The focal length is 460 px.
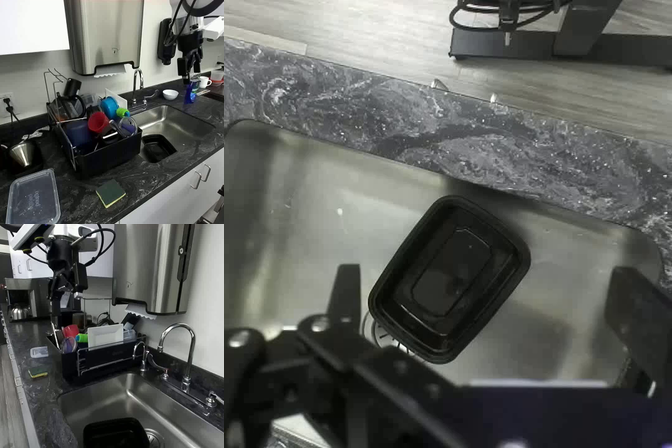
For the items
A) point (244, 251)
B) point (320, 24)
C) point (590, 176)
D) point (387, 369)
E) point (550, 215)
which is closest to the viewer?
point (387, 369)

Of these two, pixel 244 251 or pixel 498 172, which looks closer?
pixel 498 172

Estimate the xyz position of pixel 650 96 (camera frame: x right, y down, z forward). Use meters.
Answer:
(0.406, -0.258, 0.969)

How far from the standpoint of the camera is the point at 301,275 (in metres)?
0.723

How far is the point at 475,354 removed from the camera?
0.696 meters

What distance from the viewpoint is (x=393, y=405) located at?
0.276 feet

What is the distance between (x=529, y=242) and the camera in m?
0.658

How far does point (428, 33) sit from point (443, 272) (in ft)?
2.005

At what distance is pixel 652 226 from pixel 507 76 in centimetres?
62.9

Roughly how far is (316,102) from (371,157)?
159 millimetres

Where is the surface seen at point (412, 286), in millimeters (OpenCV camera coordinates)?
(-55, 95, 694)

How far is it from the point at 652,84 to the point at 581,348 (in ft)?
1.947

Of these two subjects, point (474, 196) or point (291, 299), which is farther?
point (291, 299)

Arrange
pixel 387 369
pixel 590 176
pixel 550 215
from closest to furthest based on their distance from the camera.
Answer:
pixel 387 369 → pixel 590 176 → pixel 550 215

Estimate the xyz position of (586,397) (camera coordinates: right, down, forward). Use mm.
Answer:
(28, 35, 95)

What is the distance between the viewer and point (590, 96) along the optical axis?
3.255ft

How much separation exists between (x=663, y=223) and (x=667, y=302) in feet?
1.238

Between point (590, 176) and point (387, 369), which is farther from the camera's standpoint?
point (590, 176)

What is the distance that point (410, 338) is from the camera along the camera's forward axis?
659 millimetres

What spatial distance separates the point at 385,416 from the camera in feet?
0.299

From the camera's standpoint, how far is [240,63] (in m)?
0.526

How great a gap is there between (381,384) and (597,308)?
615 mm

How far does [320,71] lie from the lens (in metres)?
0.511
